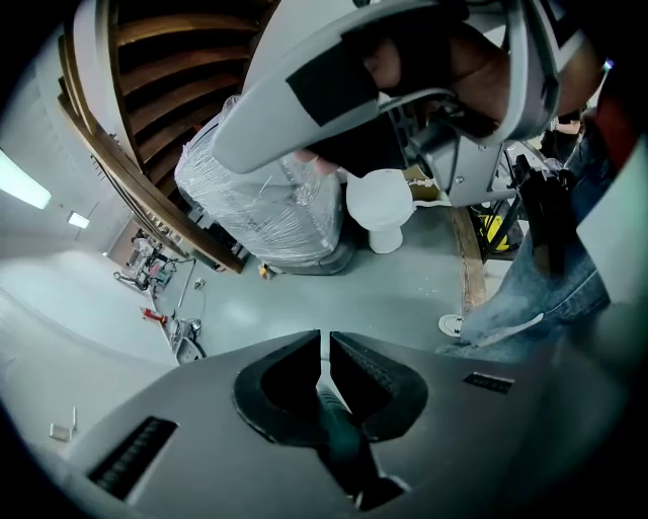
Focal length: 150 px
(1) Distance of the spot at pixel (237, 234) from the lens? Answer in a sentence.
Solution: In camera coordinates, the spot at pixel (237, 234) has a depth of 921 millimetres.
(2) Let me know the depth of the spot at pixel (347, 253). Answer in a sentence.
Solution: The range from the camera to the spot at pixel (347, 253) is 1043 millimetres.
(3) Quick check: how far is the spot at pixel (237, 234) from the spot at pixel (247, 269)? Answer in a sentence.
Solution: From the spot at pixel (237, 234) to the spot at pixel (247, 269) it is 765 millimetres.
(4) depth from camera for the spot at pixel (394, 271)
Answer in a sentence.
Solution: Relative to the camera, the spot at pixel (394, 271) sits at a depth of 989 millimetres.
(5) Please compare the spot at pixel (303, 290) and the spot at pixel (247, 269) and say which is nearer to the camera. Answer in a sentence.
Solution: Between the spot at pixel (303, 290) and the spot at pixel (247, 269), the one more in the foreground is the spot at pixel (303, 290).
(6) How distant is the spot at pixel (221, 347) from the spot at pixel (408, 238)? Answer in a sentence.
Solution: distance from the spot at pixel (408, 238) to the spot at pixel (221, 347) is roughly 1911 millimetres
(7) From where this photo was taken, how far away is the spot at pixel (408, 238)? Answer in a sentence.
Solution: The distance from the camera to the spot at pixel (408, 238) comes out to 1065 millimetres.
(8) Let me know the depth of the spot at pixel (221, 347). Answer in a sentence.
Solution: Seen from the camera, the spot at pixel (221, 347) lies at a depth of 1198 millimetres.
